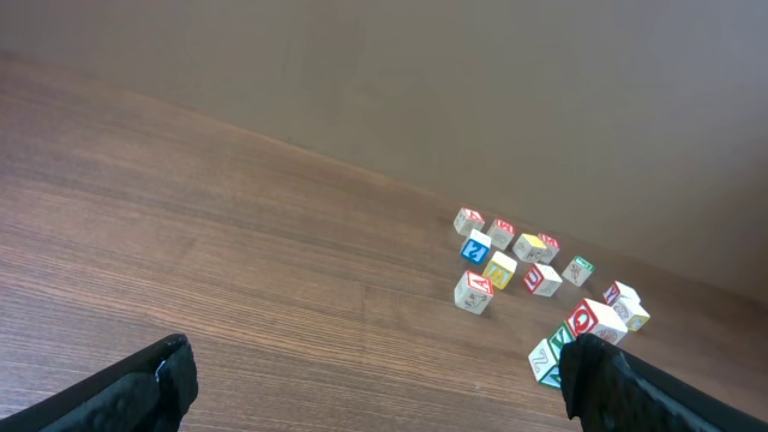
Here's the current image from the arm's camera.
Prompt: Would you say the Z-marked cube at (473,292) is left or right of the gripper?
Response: My answer: right.

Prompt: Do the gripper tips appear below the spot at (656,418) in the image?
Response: No.

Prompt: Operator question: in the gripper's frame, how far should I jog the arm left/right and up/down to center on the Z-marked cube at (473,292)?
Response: You'd move 3.6 inches right and 7.0 inches down.

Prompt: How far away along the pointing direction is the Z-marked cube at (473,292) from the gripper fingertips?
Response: Something like 10.3 inches.

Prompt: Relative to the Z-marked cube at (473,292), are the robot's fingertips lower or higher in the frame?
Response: The robot's fingertips are lower in the frame.

